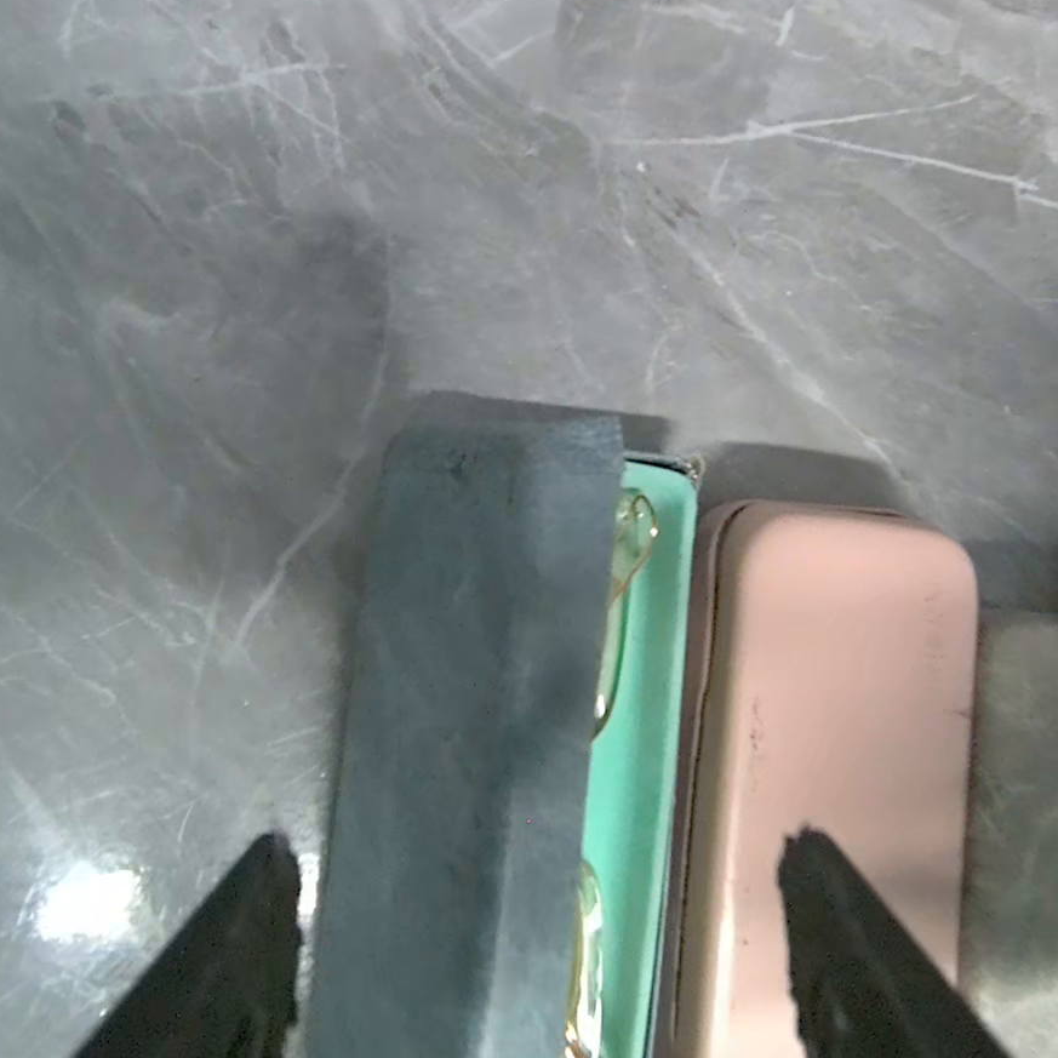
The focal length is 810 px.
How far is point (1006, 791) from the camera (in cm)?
19.6
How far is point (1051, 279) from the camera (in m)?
0.25
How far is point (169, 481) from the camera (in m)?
0.18
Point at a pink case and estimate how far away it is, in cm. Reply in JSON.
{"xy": [831, 598], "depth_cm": 19.0}
